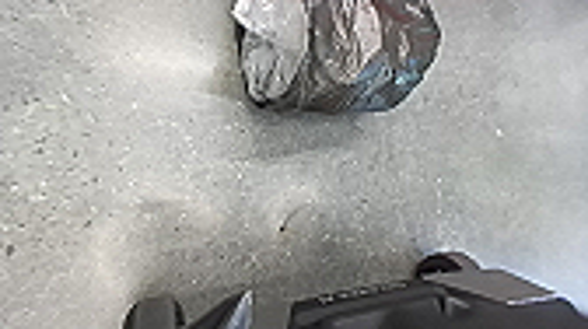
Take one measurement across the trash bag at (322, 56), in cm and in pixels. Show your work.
Real size ≈ 33.5 cm
Edge pixels: (243, 56), (432, 56)
Size in pixels = 432 - 243 = 189 px
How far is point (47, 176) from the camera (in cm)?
48.2
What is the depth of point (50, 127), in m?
0.490
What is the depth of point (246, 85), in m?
0.619
